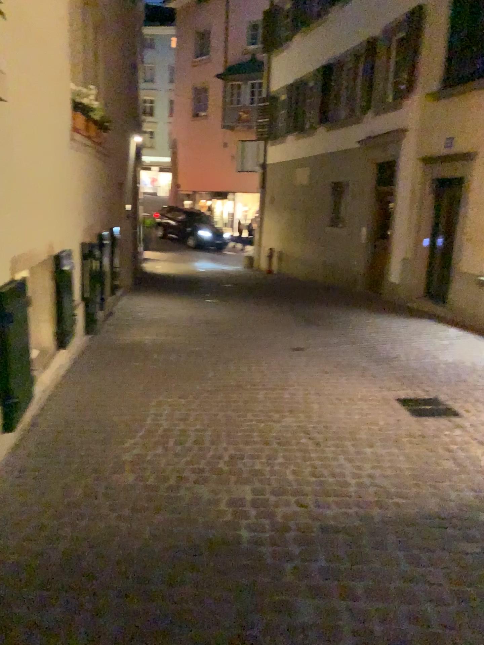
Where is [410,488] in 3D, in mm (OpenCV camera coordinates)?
(944, 964, 2965)

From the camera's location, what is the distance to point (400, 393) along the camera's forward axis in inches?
186

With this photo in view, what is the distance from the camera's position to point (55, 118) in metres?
4.31

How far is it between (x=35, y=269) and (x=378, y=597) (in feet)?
10.0

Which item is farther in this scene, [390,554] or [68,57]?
[68,57]

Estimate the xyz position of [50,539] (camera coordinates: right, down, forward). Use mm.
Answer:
(-821, 965, 2299)

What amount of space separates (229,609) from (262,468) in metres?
1.20

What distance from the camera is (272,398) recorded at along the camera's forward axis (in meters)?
4.40

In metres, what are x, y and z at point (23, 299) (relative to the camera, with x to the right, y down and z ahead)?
(-1.28, -0.09, 3.14)

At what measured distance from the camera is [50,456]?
10.1 ft

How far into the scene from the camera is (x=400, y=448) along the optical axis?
352cm

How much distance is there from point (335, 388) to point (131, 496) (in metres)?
2.50

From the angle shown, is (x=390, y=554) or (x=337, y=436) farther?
(x=337, y=436)

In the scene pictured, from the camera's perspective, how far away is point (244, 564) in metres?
2.22

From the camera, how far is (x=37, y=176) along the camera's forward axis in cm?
377

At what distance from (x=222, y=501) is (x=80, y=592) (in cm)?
89

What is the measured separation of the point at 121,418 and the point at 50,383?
0.97m

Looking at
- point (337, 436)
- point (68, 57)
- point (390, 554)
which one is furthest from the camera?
point (68, 57)

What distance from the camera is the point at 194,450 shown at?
10.8 feet

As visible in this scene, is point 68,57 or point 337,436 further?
point 68,57

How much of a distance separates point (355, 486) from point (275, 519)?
0.61m

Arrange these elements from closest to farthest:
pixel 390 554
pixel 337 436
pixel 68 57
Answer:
pixel 390 554
pixel 337 436
pixel 68 57

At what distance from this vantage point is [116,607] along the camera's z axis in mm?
1925
